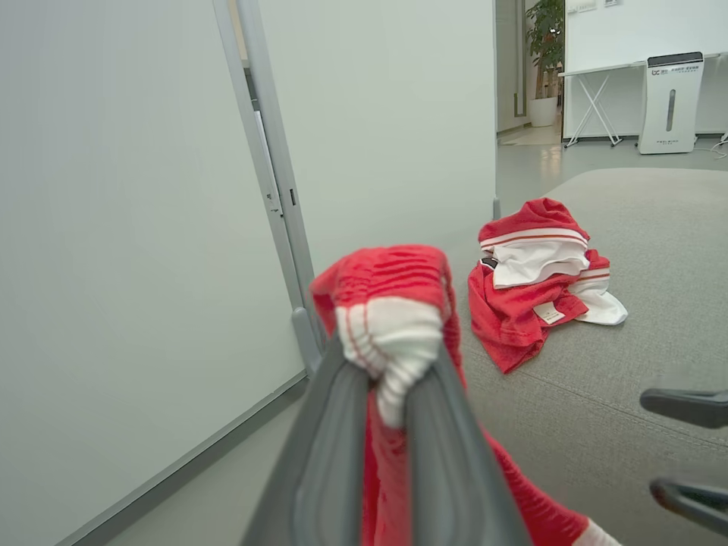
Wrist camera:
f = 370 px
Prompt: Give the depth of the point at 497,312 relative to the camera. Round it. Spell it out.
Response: eighteen inches

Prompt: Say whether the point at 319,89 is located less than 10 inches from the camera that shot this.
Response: no

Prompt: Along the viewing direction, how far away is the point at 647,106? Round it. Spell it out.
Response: one hundred four inches

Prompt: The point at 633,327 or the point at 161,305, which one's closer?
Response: the point at 633,327

